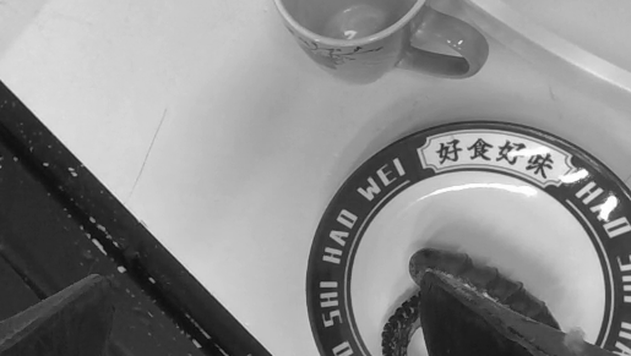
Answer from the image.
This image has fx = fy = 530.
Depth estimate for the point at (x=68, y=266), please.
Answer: Around 36.7 cm
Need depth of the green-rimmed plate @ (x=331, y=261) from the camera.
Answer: Around 33.1 cm
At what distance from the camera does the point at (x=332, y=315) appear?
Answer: Around 32.6 cm
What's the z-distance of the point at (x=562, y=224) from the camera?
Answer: Around 32.8 cm
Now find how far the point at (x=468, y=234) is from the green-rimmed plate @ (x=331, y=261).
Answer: Around 8.7 cm
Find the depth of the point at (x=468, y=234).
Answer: Around 33.6 cm
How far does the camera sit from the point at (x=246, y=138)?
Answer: Around 36.8 cm
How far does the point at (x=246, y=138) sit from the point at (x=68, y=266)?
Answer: Around 16.2 cm
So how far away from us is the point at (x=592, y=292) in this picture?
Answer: Around 31.9 cm
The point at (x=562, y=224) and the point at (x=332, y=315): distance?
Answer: Around 14.8 cm
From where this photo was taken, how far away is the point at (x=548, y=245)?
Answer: Around 32.8 cm
